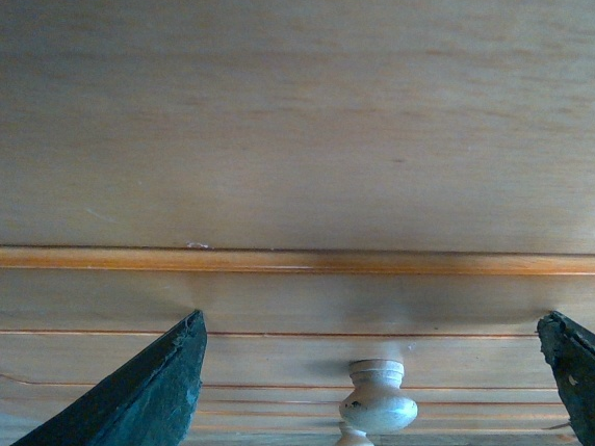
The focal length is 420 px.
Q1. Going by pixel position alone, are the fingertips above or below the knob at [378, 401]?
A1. above

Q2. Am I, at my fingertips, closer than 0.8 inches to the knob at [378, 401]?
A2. no

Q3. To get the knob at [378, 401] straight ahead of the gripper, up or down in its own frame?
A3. down

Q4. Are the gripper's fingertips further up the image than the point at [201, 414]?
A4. yes

